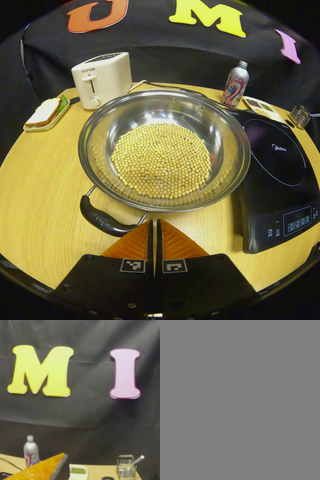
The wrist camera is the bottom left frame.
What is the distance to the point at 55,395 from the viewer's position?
96.3cm

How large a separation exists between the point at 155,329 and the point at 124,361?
312mm

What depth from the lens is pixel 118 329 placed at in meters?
0.936

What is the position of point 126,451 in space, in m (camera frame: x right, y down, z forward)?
(0.255, 0.334, 0.937)

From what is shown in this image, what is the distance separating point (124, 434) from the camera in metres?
0.938

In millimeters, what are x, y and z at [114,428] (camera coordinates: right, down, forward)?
(184, 177, 942)

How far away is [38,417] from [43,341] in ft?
1.602

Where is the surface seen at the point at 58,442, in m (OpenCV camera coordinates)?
(-0.124, 0.268, 0.958)

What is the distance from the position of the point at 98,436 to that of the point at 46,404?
1.132 feet

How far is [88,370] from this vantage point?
0.955 metres

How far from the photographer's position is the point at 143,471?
3.028ft

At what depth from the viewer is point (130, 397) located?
925mm

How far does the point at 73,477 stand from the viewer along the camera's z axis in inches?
26.44

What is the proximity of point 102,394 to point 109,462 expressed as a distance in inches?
17.65

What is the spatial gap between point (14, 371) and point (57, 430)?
44.7 cm

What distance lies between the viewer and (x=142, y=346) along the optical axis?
0.914 m

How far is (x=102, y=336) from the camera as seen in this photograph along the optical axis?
3.118 feet

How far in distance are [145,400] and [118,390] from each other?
0.161m
